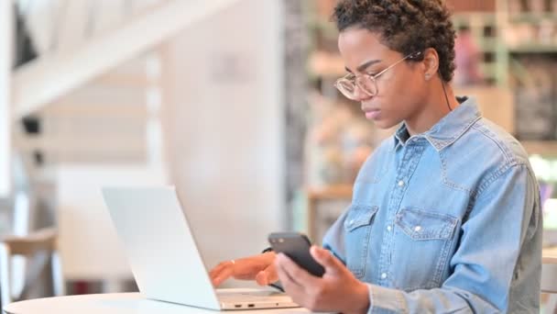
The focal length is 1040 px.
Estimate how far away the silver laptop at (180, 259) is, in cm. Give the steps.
Edge pixels: (102, 189), (297, 307)
True size ≈ 36.0 cm
Size in the image = √((297 - 102)² + (307 - 189)²) = 228 px
Distance = focal length × true size / size in the image = 1040 × 36.0 / 228 = 164.2 cm
